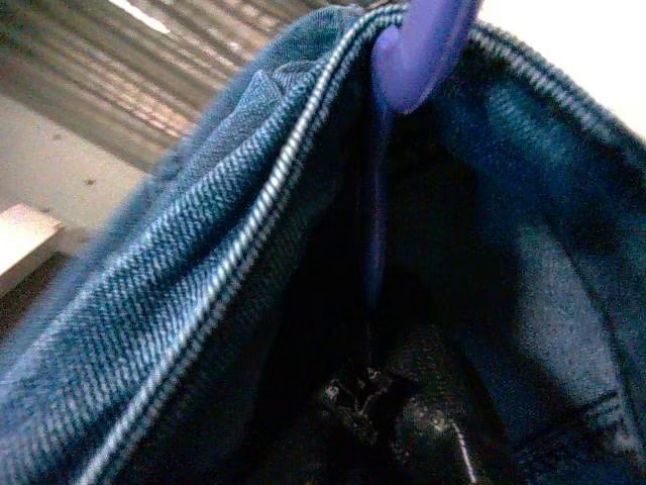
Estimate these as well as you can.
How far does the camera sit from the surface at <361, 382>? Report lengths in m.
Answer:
Depth: 0.063 m.
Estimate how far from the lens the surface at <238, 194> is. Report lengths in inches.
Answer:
Approximately 2.5 in.
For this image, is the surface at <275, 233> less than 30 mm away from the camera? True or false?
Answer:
false
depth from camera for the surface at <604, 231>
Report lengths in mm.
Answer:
I'd estimate 67 mm.
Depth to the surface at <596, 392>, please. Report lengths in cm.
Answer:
It's 8.5 cm away.
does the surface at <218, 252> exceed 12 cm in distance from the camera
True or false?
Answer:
false
